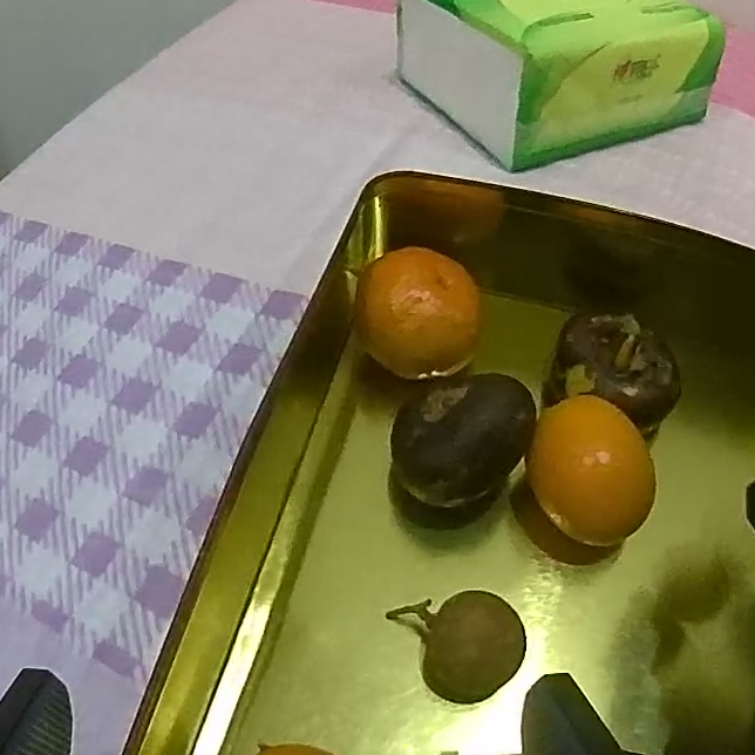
Operator: Hey, how wide's the dark fruit at (462, 436)?
Robot: 3.8 centimetres
Operator: The green tissue pack or the gold metal tray: which one is farther away from the camera?
Robot: the green tissue pack
Operator: How far off is the dark fruit at (462, 436) from whoever took this picture?
Robot: 18.2 centimetres
Operator: How far is it from the dark fruit at (462, 436) over to the gold metal tray at (715, 653)?
Robot: 9.7 centimetres
